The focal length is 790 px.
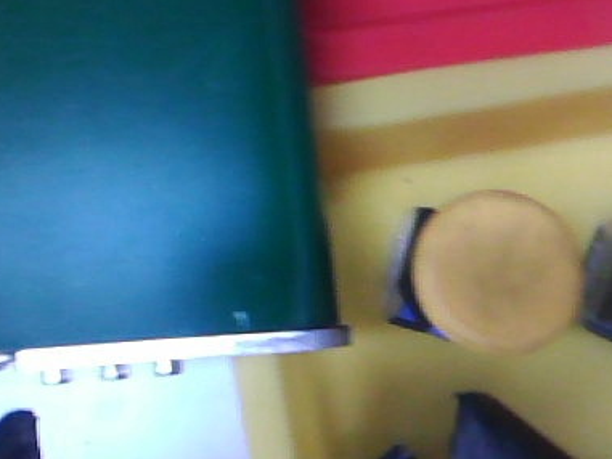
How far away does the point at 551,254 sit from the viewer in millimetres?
187

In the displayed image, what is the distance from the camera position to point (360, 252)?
0.26 metres

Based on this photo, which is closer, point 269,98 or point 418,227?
point 269,98

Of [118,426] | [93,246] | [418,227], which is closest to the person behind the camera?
[93,246]

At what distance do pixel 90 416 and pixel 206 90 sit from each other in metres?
0.12

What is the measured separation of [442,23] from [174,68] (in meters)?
0.09

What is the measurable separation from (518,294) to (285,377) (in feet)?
0.26

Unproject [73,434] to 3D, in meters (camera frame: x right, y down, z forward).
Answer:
(-0.077, 0.067, 0.254)

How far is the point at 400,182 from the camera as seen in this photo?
26.4cm

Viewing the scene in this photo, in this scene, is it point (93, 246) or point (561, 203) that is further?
point (561, 203)

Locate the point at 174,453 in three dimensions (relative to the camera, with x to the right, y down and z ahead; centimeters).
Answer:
(-4.3, 7.4, 25.6)

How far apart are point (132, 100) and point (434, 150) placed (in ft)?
0.35

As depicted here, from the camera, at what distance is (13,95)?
19.0cm

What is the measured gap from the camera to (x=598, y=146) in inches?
10.57

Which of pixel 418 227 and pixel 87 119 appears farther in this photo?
pixel 418 227

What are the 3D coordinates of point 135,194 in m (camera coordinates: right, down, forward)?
(-0.042, -0.008, 0.191)

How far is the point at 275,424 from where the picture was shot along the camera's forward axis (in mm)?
228

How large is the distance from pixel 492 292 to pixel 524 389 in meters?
0.09

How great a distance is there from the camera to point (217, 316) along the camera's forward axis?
0.621ft

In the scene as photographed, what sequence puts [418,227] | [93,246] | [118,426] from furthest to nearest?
[118,426], [418,227], [93,246]

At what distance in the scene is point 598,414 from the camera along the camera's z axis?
0.858ft

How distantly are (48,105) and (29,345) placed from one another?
2.32 inches

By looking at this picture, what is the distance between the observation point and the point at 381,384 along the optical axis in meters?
0.26
